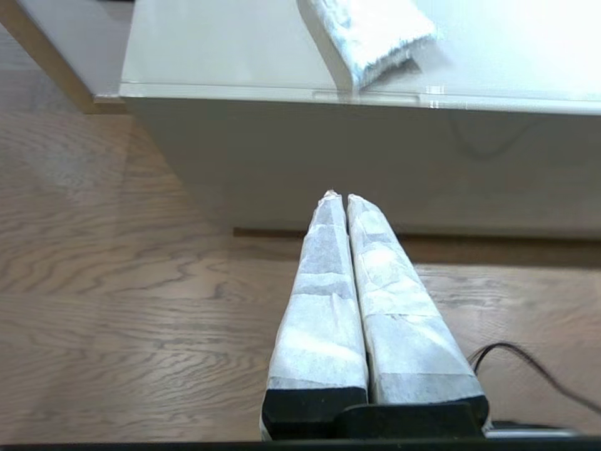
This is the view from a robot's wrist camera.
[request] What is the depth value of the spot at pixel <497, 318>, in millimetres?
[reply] 972
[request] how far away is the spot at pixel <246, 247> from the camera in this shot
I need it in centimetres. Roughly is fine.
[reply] 103
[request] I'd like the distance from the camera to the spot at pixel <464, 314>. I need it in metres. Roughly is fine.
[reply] 0.98
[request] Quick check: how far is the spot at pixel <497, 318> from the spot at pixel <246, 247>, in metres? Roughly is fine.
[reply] 0.64
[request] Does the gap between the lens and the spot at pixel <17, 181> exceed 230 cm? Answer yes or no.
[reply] No.
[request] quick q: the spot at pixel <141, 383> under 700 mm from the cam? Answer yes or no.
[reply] No.
